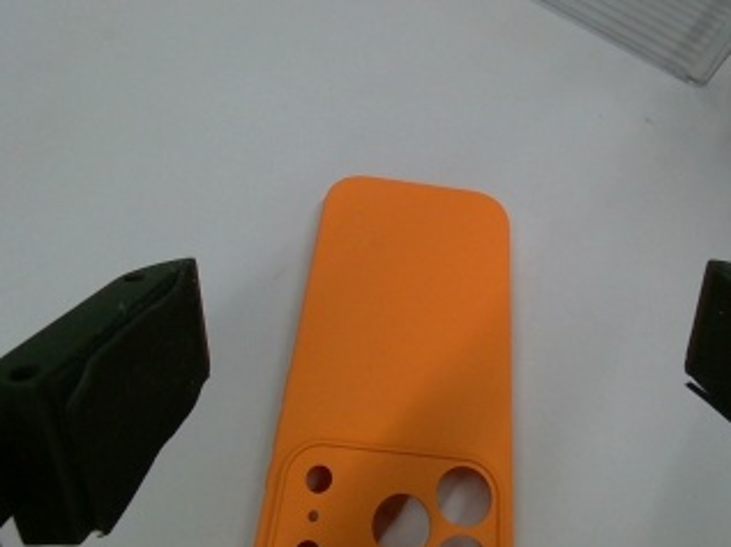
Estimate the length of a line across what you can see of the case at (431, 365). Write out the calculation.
Physical size ≈ 7.4 cm
Opposite edges: (291, 365), (510, 365)
Size in the image = 510 - 291 = 219 px
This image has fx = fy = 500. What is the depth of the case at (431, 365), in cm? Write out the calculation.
Distance from the camera = focal length · physical size / size in the image = 500 · 7.4 / 219 = 16.9 cm
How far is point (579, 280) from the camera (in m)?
0.208
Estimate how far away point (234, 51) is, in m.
0.247
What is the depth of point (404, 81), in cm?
25.1
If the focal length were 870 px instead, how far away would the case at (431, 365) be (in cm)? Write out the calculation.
Distance from the camera = focal length · physical size / size in the image = 870 · 7.4 / 219 = 29.4 cm
